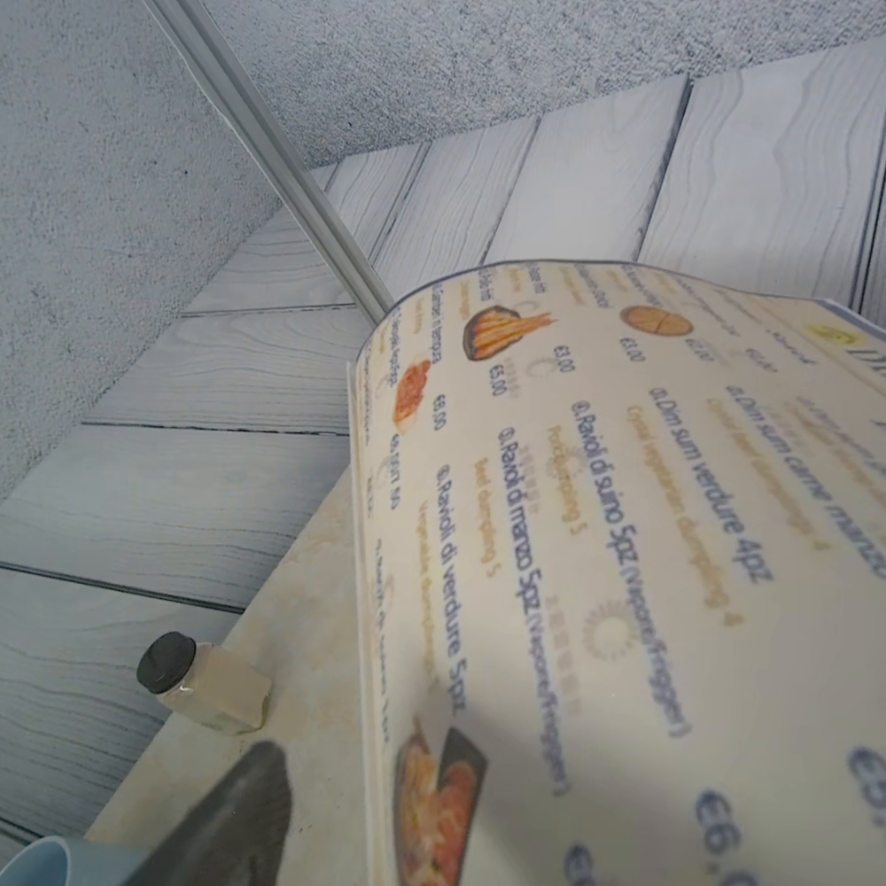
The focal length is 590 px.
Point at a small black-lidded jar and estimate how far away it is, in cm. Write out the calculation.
Position in the image: (204, 680)
Edge pixels: (146, 652), (265, 714)
Size in pixels = √((265 − 146)² + (714 − 652)²) = 134 px
Physical size ≈ 10.3 cm
Distance = focal length × physical size / size in pixels = 590 × 10.3 / 134 = 45.4 cm
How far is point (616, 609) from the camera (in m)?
0.106
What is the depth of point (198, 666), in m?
0.456
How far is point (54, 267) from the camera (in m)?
0.505
